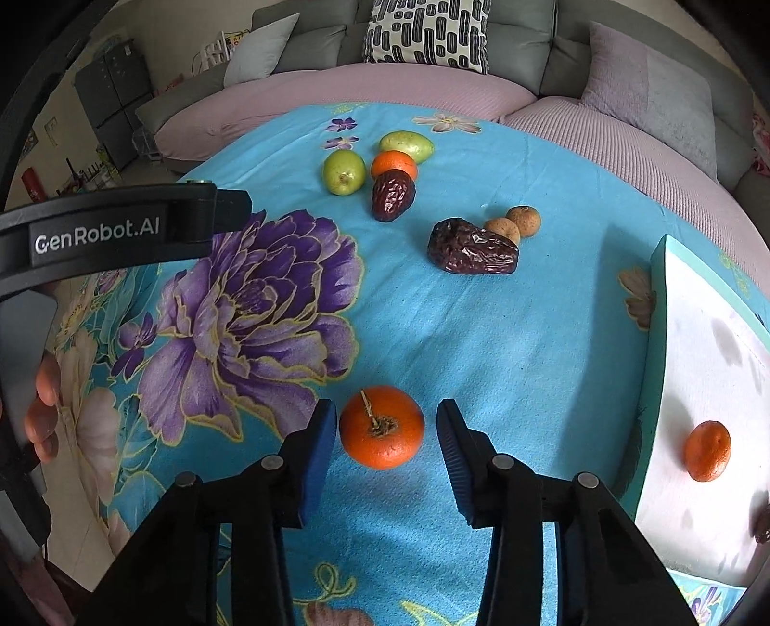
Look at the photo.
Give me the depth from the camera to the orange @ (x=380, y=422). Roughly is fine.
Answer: 11cm
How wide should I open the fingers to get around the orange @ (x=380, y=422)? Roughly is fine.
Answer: 3cm
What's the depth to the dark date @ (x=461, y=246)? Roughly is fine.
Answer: 16cm
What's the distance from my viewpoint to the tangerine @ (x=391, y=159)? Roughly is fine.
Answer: 21cm
